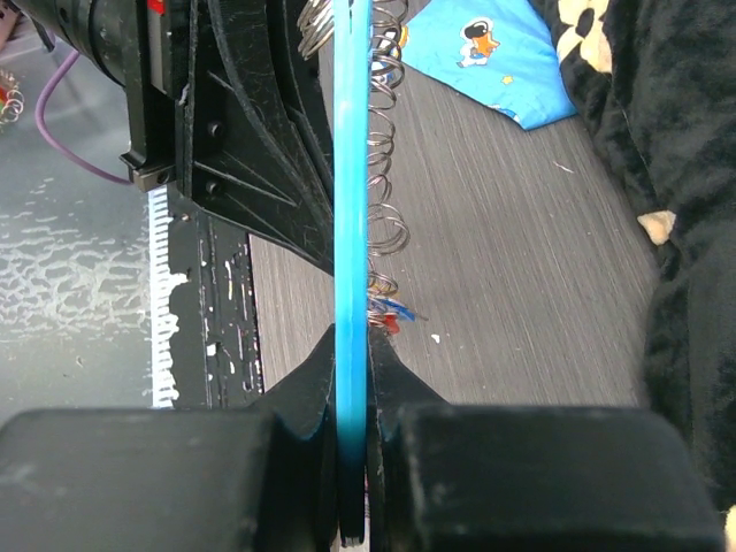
<question>Depth of the point at 213,363 from the viewer? Report lengths in centimetres.</question>
<answer>50.6 cm</answer>
<question>What distance is the point at 115,54 from the camera at? Report lengths in centimetres.</question>
<answer>18.0 cm</answer>
<question>Depth reading at the point at 71,236? Report lengths in centimetres.</question>
<answer>59.4 cm</answer>
<question>Does the gap between the lens and the point at 674,156 exceed 20 cm?</question>
<answer>yep</answer>
<question>camera to the point at 354,298 distance pls
Report lengths in centimetres.</question>
<answer>8.3 cm</answer>
